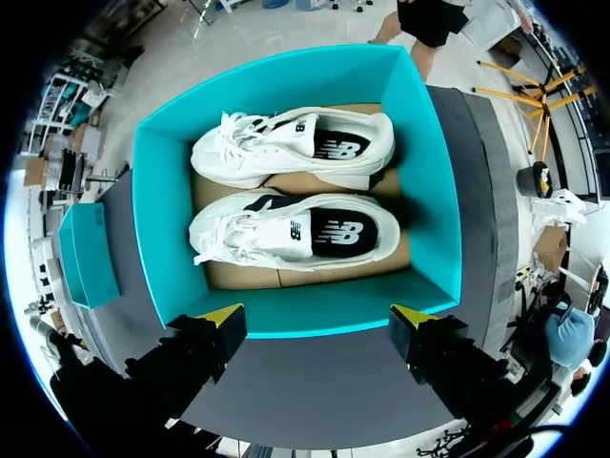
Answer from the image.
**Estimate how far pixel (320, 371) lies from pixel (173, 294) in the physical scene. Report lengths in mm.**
305 millimetres

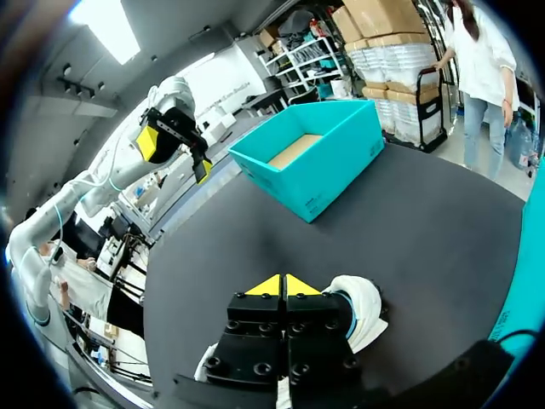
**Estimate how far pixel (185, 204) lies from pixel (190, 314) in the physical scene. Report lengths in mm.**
874 millimetres

